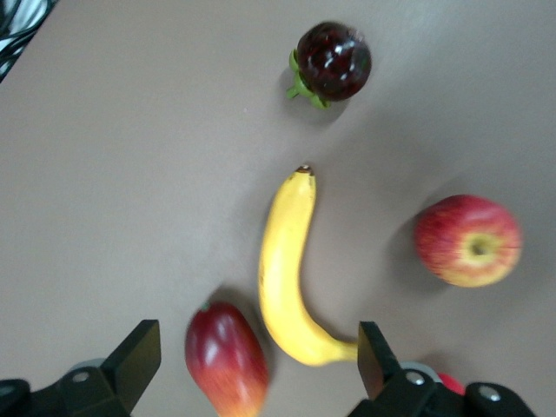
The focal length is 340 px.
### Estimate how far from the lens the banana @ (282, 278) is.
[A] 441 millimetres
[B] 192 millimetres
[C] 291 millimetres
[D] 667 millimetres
C

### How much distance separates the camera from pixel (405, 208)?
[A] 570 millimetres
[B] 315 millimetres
B

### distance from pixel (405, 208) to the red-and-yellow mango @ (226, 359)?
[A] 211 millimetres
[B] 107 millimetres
A

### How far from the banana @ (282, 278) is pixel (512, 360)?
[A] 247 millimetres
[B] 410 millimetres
A

